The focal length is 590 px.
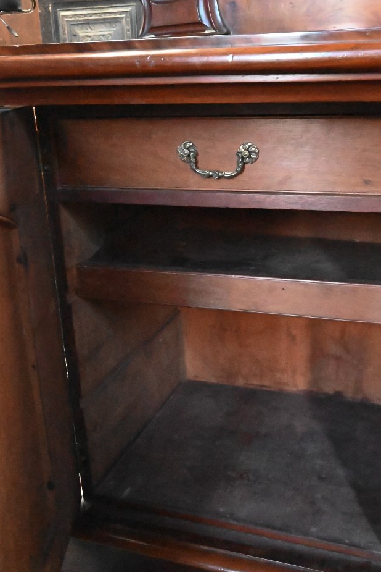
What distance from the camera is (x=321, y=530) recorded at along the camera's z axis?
3.64 feet

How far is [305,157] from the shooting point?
2.83 ft

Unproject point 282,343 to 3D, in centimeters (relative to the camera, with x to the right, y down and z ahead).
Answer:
(26, 16, 164)

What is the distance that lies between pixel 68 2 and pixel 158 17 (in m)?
1.60

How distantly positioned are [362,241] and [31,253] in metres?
0.64

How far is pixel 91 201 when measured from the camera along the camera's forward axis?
3.37 feet

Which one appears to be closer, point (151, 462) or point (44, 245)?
point (44, 245)

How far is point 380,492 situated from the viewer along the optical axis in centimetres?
120

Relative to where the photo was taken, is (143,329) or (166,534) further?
(143,329)

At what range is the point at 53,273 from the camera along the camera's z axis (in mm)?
1059

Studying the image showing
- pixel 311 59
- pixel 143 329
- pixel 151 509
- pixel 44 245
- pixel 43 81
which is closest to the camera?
pixel 311 59

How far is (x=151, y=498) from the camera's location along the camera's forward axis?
4.07ft

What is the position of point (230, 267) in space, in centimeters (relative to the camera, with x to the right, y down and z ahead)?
(7, -3, 103)

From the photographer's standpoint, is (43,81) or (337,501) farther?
(337,501)

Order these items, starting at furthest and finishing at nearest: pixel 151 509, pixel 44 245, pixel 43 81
pixel 151 509 > pixel 44 245 > pixel 43 81

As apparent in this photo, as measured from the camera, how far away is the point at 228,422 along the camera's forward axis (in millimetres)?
1531

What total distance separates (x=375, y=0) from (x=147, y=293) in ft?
2.04

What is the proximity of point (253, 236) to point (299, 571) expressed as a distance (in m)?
0.63

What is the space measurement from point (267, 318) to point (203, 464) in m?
0.46

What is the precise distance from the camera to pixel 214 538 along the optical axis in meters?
1.13

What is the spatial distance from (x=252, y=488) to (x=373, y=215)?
0.67m

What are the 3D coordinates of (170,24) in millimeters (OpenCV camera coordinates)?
(-36, -469, 1050)

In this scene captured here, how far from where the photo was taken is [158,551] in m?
1.13
